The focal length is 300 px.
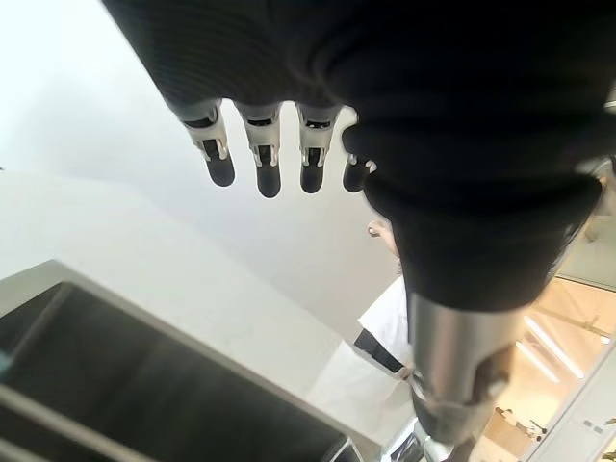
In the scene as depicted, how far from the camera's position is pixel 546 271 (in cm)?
5.7

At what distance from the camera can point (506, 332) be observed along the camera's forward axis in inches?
2.46

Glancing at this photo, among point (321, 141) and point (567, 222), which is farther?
point (321, 141)

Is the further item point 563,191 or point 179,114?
point 179,114

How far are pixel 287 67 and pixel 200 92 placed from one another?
29 millimetres

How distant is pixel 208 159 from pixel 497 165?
0.477 ft

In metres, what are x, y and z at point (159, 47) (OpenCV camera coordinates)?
(-0.033, -0.044, 0.064)

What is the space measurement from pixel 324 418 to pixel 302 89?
1.302 ft

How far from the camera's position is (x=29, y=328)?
247 mm

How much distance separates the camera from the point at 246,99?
79mm

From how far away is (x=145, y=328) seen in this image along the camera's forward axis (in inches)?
11.37

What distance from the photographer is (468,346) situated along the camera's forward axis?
64 mm

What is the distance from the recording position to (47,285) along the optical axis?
258mm

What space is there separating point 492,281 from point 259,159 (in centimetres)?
13.5

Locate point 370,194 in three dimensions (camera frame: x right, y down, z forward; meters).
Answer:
(0.012, -0.011, 0.062)

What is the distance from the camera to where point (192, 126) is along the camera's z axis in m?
0.13

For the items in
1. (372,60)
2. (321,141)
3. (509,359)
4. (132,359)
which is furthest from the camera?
(132,359)

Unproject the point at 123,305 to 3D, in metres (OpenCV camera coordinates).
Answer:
(-0.179, 0.053, 0.282)

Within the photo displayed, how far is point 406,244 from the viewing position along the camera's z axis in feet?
0.20

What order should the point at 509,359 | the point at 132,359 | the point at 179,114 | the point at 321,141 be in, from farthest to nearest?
1. the point at 132,359
2. the point at 321,141
3. the point at 179,114
4. the point at 509,359

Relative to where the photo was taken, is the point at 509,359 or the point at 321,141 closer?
the point at 509,359

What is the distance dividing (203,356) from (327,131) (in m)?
0.27

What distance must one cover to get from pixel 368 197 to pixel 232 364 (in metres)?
0.31
